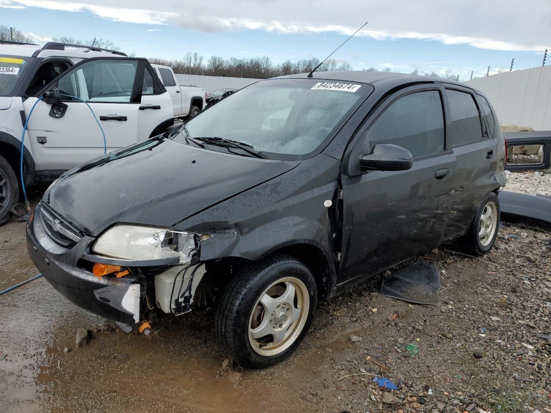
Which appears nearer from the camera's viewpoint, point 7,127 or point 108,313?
point 108,313

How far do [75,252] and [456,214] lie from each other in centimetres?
311

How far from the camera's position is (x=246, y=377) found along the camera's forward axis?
8.29 feet

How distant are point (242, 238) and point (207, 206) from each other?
0.86 ft

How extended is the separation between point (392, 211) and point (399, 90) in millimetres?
922

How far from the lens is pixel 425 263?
422 cm

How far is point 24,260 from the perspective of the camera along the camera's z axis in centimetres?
394

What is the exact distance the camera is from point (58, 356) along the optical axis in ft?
8.60

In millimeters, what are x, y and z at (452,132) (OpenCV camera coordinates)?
(1519, -635, 3598)

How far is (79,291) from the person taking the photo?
2230 millimetres

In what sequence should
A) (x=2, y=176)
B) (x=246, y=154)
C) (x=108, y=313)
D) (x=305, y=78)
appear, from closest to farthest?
(x=108, y=313)
(x=246, y=154)
(x=305, y=78)
(x=2, y=176)

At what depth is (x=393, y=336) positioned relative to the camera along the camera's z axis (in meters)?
3.03

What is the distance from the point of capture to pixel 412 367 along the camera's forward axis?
270cm

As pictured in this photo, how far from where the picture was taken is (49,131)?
5.10 meters

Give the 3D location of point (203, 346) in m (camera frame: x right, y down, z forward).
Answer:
(-0.48, 0.93, 2.78)

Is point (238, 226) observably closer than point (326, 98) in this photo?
Yes

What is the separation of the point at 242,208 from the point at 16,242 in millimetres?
3227

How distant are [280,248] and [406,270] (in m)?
2.06

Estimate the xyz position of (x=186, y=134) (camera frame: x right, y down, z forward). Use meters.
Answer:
(-0.73, -0.59, 3.42)

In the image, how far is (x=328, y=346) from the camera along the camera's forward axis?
2.88 m

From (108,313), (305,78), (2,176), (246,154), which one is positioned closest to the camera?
(108,313)

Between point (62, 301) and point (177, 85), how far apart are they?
11341mm

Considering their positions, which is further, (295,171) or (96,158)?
(96,158)
